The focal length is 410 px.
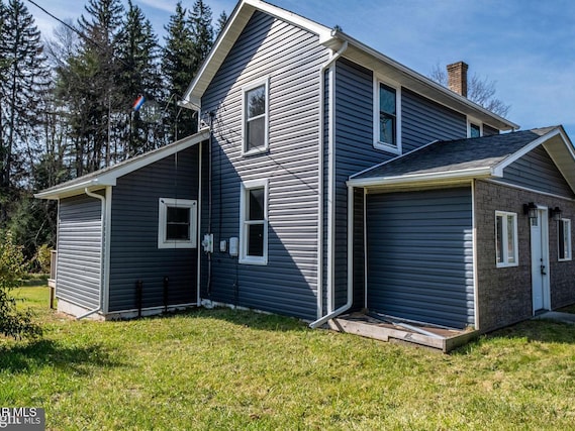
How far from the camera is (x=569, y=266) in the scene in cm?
973

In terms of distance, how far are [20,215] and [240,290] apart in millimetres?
15932

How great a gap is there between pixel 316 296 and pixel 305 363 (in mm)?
2202

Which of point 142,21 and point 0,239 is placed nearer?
point 0,239

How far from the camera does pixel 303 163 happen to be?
25.7 feet

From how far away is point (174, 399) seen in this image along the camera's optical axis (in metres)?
4.19

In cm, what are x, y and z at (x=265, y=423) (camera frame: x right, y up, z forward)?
(-20, -187, 365)

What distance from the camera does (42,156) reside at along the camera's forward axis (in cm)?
2185

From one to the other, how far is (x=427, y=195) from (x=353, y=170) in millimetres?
1512

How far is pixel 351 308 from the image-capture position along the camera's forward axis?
24.6ft

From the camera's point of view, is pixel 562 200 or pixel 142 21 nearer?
pixel 562 200

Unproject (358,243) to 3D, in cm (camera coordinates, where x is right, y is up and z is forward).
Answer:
(136, -54, 775)

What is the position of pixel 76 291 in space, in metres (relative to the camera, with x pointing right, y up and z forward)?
(-5.17, -1.86, 10.09)

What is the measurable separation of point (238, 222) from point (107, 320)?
135 inches

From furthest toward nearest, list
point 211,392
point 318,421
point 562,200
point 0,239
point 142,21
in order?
point 142,21 > point 562,200 > point 0,239 > point 211,392 > point 318,421

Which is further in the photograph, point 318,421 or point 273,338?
point 273,338

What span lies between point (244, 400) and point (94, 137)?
21.7 metres

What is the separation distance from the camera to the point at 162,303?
9.34 meters

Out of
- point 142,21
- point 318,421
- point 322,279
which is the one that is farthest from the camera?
point 142,21

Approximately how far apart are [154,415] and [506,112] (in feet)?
93.2

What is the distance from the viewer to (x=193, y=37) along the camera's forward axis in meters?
24.6

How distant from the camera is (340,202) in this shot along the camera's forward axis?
748cm

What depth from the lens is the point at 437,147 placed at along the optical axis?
888cm
